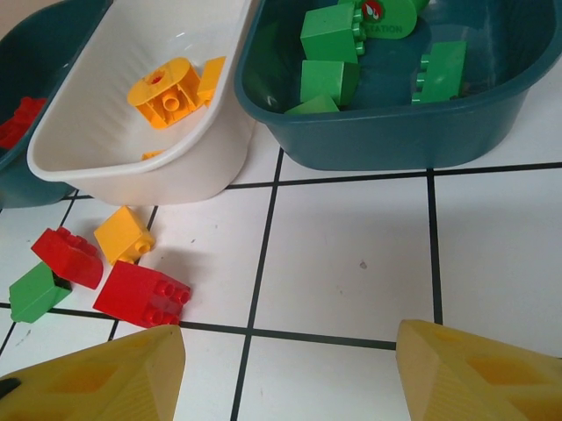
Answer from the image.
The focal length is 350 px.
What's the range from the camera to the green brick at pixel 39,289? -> Its depth is about 25 centimetres.
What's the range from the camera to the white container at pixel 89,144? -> Its depth is about 29 centimetres.
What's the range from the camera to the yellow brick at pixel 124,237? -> Its depth is about 25 centimetres.
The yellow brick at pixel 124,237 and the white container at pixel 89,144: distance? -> Just about 10 centimetres.
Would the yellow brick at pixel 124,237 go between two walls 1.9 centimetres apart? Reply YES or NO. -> NO
